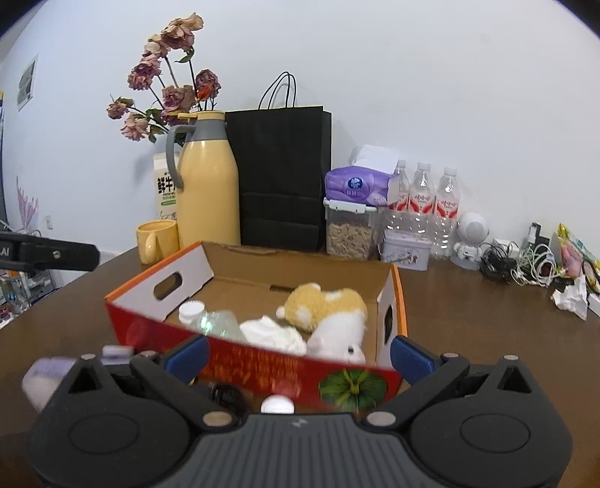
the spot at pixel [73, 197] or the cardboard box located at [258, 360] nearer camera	the cardboard box located at [258, 360]
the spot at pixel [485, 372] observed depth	3.0 inches
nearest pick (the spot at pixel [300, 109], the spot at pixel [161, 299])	the spot at pixel [161, 299]
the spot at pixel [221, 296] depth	17.2 inches
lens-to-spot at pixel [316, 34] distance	20.5 inches
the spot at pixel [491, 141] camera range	20.2 inches
